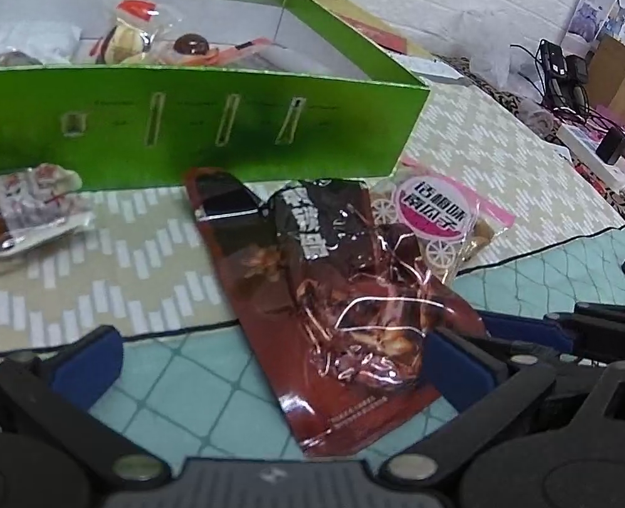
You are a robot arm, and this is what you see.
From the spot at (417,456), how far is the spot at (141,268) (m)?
The distance is about 0.16 metres.
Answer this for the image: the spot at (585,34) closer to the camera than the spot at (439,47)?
No.
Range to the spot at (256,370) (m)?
That's 0.18 metres.
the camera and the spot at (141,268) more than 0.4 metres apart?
No.
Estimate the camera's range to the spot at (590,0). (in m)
Depth: 1.15 metres.
